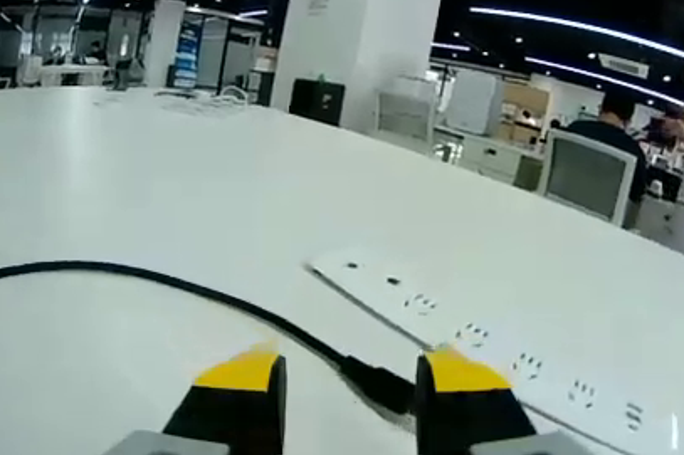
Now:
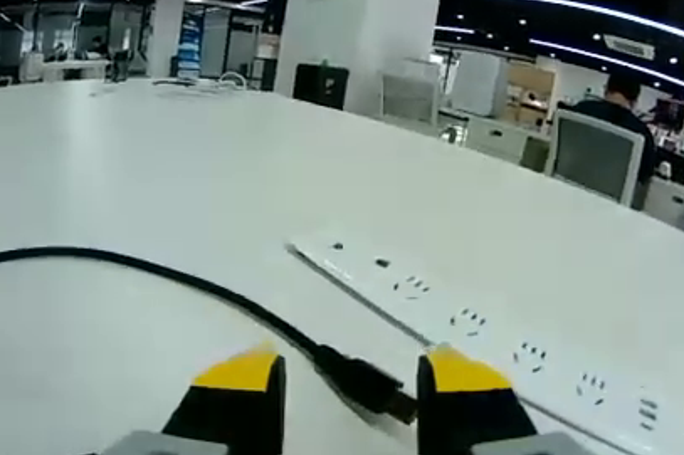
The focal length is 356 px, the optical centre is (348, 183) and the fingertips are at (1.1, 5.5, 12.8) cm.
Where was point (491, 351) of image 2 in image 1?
[494, 361]
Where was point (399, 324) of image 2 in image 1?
[411, 337]
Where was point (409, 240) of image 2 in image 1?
[415, 258]
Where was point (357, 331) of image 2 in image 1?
[374, 344]
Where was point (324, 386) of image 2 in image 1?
[347, 391]
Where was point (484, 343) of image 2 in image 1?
[487, 353]
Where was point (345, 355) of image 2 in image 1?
[368, 364]
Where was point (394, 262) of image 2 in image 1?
[404, 281]
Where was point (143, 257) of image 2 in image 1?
[160, 271]
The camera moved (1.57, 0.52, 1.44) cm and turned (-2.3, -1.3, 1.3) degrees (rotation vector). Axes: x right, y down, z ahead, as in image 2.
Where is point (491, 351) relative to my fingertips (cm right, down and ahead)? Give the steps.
Same point in image 1: (494, 361)
Lens distortion: too large to triangulate
Depth by eye: about 16.6 cm
Right of the camera: about 7.8 cm
Down from the camera: about 9.1 cm
Offset = (right, down, depth) - fingertips = (7.8, 9.1, 16.6) - (1.1, 5.5, 12.8) = (6.7, 3.6, 3.8) cm
Between the fingers? no
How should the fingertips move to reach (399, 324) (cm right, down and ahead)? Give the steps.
Same point in image 1: (411, 337)
Lens distortion: too large to triangulate
Depth by eye: about 18.4 cm
Right of the camera: about 2.8 cm
Down from the camera: about 7.8 cm
Offset = (right, down, depth) - fingertips = (2.8, 7.8, 18.4) - (1.1, 5.5, 12.8) = (1.7, 2.3, 5.6) cm
Between the fingers? no
